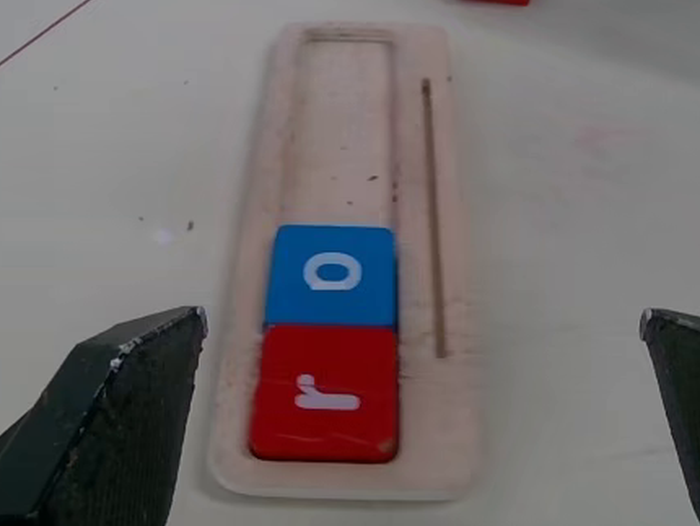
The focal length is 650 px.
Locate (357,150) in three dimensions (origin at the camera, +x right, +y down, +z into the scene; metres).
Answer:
(0.002, -0.033, 0.190)

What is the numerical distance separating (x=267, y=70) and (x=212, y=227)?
0.221 feet

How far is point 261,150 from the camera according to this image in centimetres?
18.8

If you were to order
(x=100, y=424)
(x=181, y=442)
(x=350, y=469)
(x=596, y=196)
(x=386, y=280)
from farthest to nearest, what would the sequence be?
(x=596, y=196)
(x=386, y=280)
(x=350, y=469)
(x=181, y=442)
(x=100, y=424)

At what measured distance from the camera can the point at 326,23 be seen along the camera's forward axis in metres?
0.227

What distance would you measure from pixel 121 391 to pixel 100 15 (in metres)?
0.195

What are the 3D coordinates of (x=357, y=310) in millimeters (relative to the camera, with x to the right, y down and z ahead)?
(2, 11, 150)

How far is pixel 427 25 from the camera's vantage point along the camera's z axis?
0.231m

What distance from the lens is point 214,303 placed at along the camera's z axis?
0.155 m

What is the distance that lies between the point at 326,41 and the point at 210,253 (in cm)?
9.8

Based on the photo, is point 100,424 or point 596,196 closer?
point 100,424

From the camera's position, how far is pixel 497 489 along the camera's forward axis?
0.415 feet

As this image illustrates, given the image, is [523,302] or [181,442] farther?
[523,302]

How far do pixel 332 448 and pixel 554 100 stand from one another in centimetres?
14.0

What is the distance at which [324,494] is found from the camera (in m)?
0.125

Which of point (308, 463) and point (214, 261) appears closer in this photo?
point (308, 463)

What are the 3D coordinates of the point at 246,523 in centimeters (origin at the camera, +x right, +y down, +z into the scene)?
(-2.0, 5.0, 12.2)

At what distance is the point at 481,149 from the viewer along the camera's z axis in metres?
0.193

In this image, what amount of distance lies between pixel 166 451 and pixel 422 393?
0.229ft

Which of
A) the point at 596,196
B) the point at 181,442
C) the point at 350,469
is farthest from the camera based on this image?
the point at 596,196

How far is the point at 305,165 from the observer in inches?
7.32

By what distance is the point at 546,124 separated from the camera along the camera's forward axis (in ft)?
0.663
